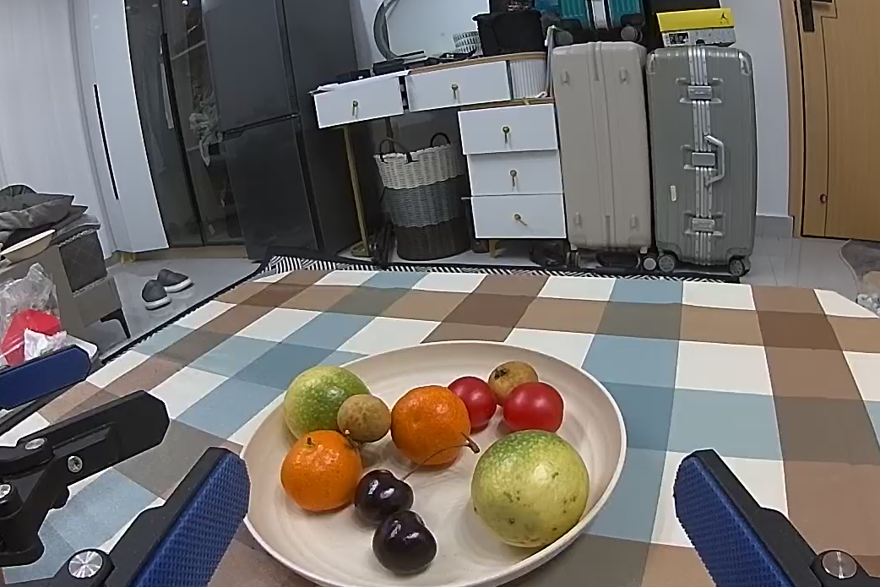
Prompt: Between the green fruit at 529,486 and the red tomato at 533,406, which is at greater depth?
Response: Of the green fruit at 529,486 and the red tomato at 533,406, the one farther from the camera is the red tomato.

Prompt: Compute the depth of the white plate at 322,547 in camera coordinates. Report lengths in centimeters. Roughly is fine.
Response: In this image, the depth of the white plate at 322,547 is roughly 24 centimeters.

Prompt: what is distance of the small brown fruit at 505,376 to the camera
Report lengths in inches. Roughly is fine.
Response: In this image, the depth of the small brown fruit at 505,376 is roughly 13 inches.

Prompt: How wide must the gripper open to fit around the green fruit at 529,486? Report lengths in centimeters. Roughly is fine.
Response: The width of the green fruit at 529,486 is 5 centimeters.

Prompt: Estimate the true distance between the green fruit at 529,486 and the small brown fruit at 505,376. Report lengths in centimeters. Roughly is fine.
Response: The green fruit at 529,486 and the small brown fruit at 505,376 are 12 centimeters apart.

